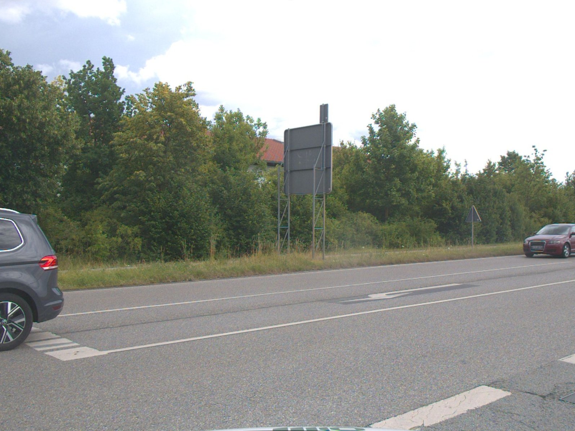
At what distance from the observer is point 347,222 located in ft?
106

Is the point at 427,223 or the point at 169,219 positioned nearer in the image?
the point at 169,219

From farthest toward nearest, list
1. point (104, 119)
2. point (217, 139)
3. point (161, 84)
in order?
point (217, 139)
point (104, 119)
point (161, 84)

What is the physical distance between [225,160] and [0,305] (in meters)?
24.4

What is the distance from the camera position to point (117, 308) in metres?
10.7

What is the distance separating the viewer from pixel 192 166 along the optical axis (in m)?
26.9

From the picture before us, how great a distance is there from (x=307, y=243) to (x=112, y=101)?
11797 mm

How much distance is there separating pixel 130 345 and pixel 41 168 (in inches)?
627

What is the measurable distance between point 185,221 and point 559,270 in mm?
13776

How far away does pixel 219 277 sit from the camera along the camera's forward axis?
16.3m

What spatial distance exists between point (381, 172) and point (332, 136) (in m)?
15.4

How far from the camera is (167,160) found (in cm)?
2452

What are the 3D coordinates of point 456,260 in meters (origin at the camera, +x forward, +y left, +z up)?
(22.89, -6.67, -1.71)

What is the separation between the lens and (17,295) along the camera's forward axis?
7186 mm

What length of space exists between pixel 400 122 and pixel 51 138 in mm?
22261

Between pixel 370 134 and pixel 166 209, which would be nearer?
pixel 166 209

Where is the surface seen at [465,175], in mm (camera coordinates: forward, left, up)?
(41392, -12687, 2759)

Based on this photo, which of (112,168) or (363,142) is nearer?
(112,168)

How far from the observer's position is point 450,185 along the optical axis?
131ft

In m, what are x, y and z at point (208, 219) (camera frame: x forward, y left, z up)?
(24.32, 3.32, -0.17)

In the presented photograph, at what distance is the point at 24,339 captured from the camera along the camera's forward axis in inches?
273

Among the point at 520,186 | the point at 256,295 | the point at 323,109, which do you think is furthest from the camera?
the point at 520,186

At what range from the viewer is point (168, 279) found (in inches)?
605
